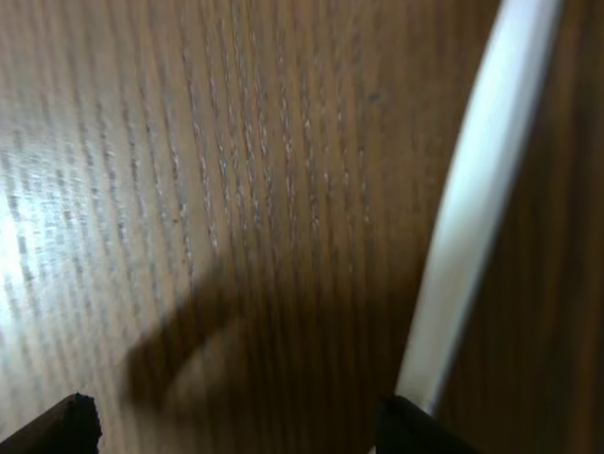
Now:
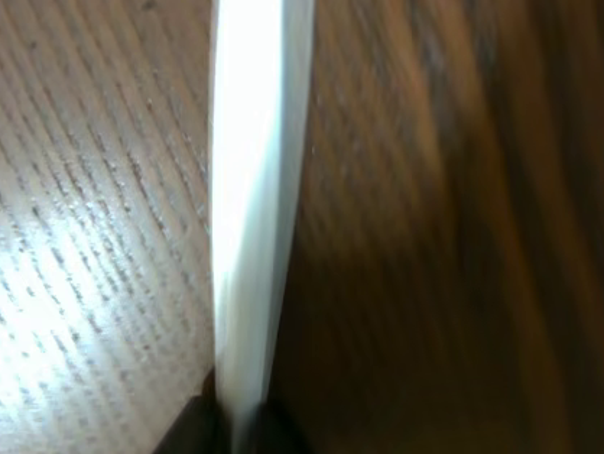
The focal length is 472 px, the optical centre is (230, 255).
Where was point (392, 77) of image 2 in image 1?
[540, 213]
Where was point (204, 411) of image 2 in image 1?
on the gripper
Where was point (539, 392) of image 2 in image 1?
out of view
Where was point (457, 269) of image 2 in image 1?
[537, 377]
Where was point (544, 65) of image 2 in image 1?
out of view
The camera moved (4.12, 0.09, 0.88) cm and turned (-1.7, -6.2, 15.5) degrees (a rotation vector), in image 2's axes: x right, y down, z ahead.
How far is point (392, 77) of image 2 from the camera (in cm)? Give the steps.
Match in image 1: (540, 213)
Lens distortion: small
Corrected for the turn = (540, 213) rotated by (1.7, 6.2, -15.5) degrees = (593, 99)
Shift in x = 593 - 392 = 201 px
Pixels from centre = 593 - 230 = 363 px
Depth = (focal length × move right - pixels from centre × move ahead) / shift = (472 × 4.12 - 363 × 0.88) / 201 = (1944.64 - 319.44) / 201 = 1625.2 / 201 = 8.1 cm
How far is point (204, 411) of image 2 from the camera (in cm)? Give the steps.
Match in image 1: it moves with the camera, so can't triangulate
Depth by eye ≈ 8.4 cm
